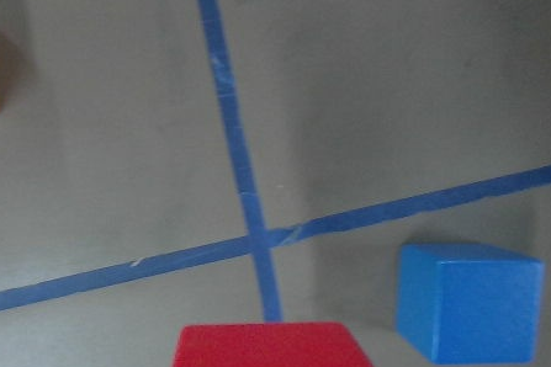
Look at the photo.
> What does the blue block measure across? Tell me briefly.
6.6 cm, roughly.
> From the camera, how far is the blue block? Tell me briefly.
26.0 cm, roughly.
